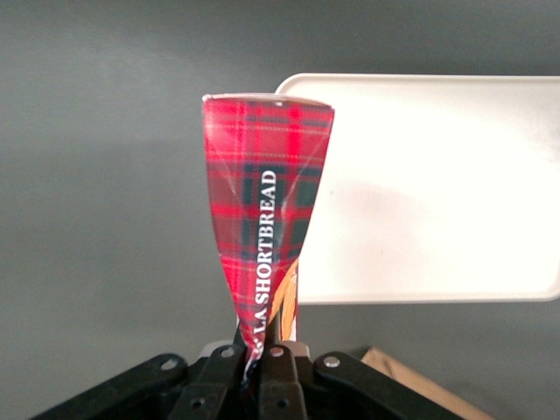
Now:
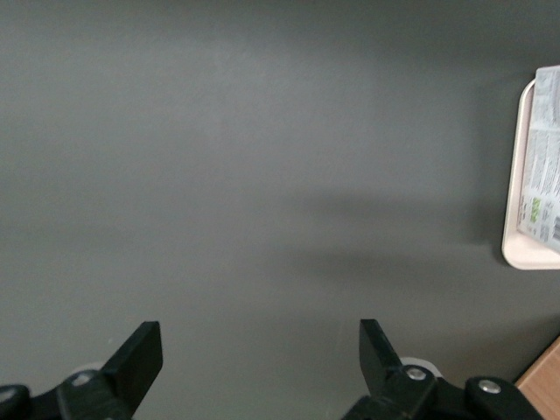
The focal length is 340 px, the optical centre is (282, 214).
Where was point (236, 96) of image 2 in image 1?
out of view
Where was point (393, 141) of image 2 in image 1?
[130, 148]
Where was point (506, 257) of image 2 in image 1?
hidden
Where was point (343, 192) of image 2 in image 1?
[77, 208]
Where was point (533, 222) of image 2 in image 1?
hidden
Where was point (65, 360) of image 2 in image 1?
out of view
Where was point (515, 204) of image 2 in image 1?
hidden
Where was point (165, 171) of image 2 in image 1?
out of view
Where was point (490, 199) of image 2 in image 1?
hidden
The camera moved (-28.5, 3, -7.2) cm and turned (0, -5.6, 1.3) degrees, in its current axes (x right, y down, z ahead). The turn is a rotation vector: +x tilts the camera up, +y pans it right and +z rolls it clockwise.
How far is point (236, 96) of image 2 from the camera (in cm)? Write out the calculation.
In image 1: out of view, so can't triangulate
Depth by eye: about 46.1 cm
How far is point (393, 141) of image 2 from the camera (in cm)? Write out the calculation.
In image 1: (130, 148)
Lens distortion: small
With the camera's turn undone = (130, 148) rotated by (0, 5.6, -1.3) degrees = (167, 153)
Parallax in x = 167 - 393 = -226 px
Pixels from centre = 167 - 282 = -115 px
Depth = (focal length * move right - pixels from centre * move ahead) / parallax = (340 * (-28.5) - (-115) * (-7.2)) / (-226) = (-9690 - 828) / (-226) = -10518 / (-226) = 46.5 cm
